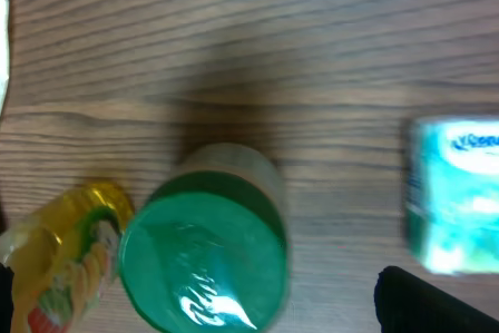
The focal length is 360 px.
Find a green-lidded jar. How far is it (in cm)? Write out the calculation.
Position in the image: (204, 243)
Edges: (121, 250), (285, 242)
Size in pixels = √((285 − 121)² + (250 − 242)²) = 164 px
Real size ≈ 6.0 cm
Depth = focal length × real size ÷ size in pixels = 360 × 6.0 ÷ 164 = 13.2 cm
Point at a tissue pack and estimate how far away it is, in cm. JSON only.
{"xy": [485, 157], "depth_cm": 15.8}
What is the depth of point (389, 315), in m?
0.090
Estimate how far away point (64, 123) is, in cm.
22.2
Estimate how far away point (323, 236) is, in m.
0.207
